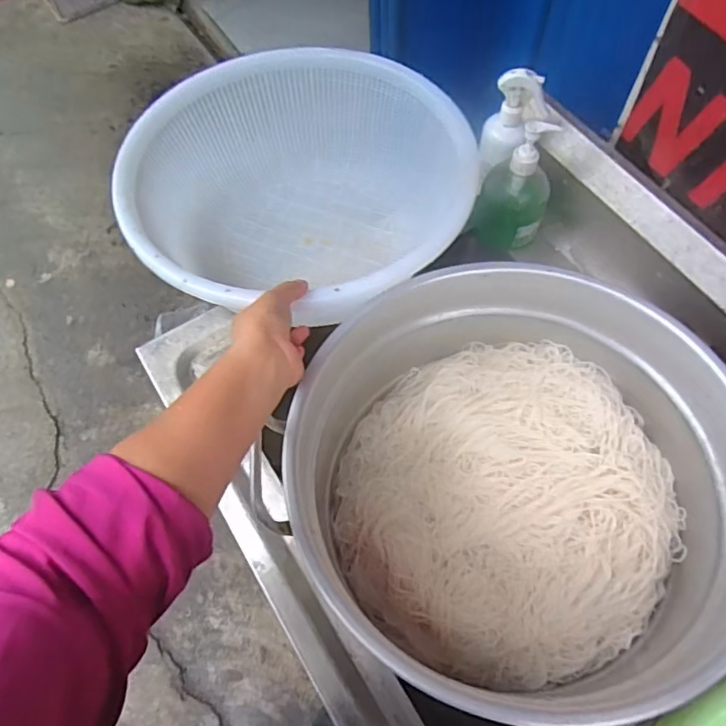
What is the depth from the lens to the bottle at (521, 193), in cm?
70.3
